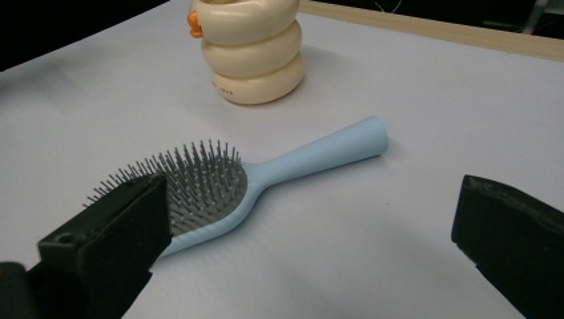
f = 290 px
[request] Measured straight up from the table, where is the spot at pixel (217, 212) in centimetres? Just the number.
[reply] 2.1
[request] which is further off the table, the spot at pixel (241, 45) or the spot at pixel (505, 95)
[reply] spot at pixel (241, 45)
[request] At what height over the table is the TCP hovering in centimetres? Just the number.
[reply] 9.1
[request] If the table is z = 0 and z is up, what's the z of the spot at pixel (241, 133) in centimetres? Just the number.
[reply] 0.0
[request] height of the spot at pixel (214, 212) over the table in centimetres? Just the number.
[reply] 2.1
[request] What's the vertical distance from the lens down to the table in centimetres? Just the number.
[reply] 17.9
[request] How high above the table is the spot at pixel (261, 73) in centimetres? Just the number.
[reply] 3.7
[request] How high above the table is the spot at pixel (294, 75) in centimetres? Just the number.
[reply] 2.1
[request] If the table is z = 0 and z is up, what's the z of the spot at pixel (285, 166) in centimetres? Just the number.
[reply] 1.7
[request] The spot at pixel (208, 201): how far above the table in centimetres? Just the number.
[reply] 2.5
